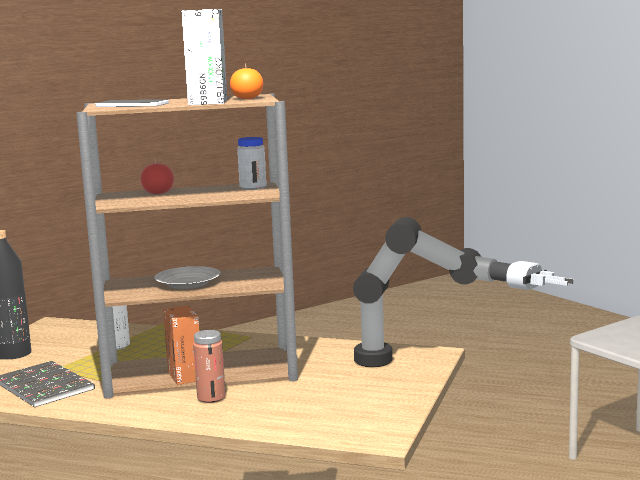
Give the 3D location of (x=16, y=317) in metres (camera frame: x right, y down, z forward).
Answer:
(-0.735, 0.188, 2.362)

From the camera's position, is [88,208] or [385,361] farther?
[385,361]

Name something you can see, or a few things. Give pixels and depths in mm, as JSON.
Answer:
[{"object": "jar", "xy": [251, 163], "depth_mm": 2155}, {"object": "box", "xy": [180, 342], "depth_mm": 2128}]

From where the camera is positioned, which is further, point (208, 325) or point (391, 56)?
point (391, 56)

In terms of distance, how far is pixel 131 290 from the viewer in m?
2.158

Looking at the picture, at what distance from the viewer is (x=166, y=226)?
16.042 feet

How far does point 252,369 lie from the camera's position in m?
2.221

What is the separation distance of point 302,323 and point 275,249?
294.5 centimetres

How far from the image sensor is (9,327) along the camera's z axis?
2359 mm

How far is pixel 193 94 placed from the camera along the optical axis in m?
2.023

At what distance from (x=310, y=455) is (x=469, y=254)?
0.645m

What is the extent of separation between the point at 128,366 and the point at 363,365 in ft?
1.794

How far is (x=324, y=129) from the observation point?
17.504 feet

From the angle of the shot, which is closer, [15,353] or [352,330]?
[15,353]

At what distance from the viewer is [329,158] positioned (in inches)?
212.10

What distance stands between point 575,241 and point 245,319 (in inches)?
72.70

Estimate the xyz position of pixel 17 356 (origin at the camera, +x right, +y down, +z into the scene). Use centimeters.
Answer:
(-73.8, 28.4, 238.0)

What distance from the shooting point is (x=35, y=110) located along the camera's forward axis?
4.416m
